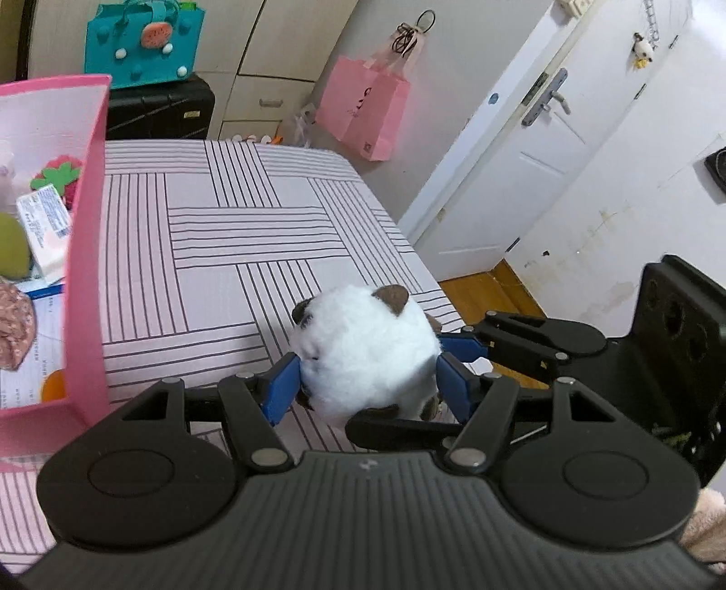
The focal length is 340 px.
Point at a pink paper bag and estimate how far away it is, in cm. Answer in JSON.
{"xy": [363, 113], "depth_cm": 93.9}
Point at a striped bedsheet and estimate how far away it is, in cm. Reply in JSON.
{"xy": [218, 218], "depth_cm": 30.9}
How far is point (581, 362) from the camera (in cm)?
16.0
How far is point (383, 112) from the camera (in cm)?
88.1
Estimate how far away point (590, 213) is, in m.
1.392
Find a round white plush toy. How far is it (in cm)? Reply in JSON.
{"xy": [363, 354], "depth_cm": 14.4}
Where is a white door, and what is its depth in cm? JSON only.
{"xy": [535, 149], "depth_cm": 99.7}
